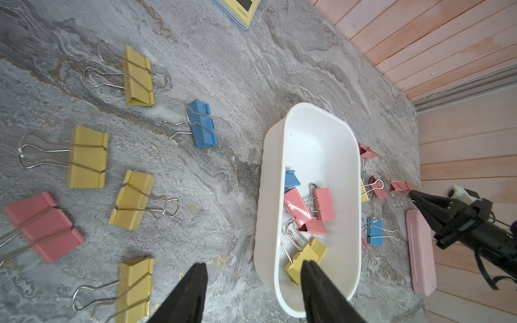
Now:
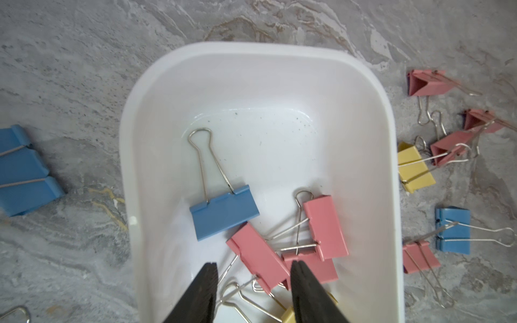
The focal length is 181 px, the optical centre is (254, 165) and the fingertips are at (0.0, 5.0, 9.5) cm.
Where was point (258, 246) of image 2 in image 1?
[298, 201]
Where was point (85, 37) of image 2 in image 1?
[239, 77]
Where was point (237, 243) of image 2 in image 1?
[287, 198]
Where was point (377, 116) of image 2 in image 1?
[354, 156]
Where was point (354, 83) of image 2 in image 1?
[347, 135]
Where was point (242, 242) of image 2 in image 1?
[290, 198]
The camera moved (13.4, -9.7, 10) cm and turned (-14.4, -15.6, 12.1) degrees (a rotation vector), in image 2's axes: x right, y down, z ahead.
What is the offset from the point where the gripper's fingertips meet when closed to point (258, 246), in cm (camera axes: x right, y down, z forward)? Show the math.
Same point in image 1: (298, 201)
Lens distortion: small
Without the rotation = (298, 201) rotated by (14.4, 15.6, -12.1) degrees = (357, 140)
Disparity in y = 140 - 246 = -106 px
Pixels from centre = 140 - 165 = -25 px
Depth = (focal length · move down - pixels from centre · move ahead) / disparity = (181 · (-9.7) - (-25) · 10) / (-106) = (-1755.7 - (-250)) / (-106) = -1505.7 / (-106) = 14.2 cm
Right of the camera ≈ 0.3 cm
Down from the camera ≈ 6.0 cm
From the fingertips = (right, down, depth) - fingertips = (0.3, 6.0, 14.2) - (0.0, 5.0, 9.5) = (0.3, 1.0, 4.7) cm
Between the fingers? no
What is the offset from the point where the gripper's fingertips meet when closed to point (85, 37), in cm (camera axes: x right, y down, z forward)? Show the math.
Same point in image 1: (239, 77)
Lens distortion: small
Without the rotation = (239, 77) rotated by (14.4, 15.6, -12.1) degrees = (263, 12)
Disparity in x = 263 - 85 = 178 px
Pixels from centre = 263 - 254 = 9 px
Depth = (focal length · move right - pixels from centre · move ahead) / disparity = (181 · 13.4 - 9 · 10) / 178 = (2425.4 - 90) / 178 = 2335.4 / 178 = 13.1 cm
Right of the camera ≈ -12.2 cm
Down from the camera ≈ -8.7 cm
From the fingertips = (right, down, depth) - fingertips = (-12.2, -8.7, 13.1) - (0.0, 5.0, 9.5) = (-12.2, -13.7, 3.6) cm
Between the fingers? no
